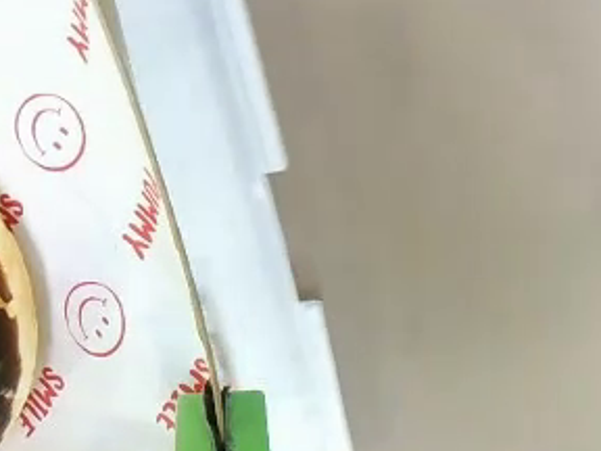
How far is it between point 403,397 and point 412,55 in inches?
10.49

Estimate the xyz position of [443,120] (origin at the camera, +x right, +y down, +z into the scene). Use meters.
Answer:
(0.100, -0.071, 0.512)

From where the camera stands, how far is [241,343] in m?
0.536

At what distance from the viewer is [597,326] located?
1.918 ft

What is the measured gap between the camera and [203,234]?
0.504 meters

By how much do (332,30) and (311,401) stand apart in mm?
267

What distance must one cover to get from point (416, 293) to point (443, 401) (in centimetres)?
10.5

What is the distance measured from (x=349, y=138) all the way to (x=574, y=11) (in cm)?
18.5

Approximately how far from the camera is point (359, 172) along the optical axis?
1.696 ft

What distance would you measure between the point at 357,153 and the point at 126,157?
1.193ft

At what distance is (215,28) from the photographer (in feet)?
1.493

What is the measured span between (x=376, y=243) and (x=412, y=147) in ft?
0.239

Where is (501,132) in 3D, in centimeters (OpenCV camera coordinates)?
(14.4, -6.4, 52.2)

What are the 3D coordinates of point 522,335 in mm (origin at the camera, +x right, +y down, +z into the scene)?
(179, 85, 584)

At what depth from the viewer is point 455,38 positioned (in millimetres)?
493

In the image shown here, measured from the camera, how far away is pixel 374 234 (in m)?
0.536

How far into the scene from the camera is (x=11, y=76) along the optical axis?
155mm

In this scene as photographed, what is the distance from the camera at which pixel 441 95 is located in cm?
50.6
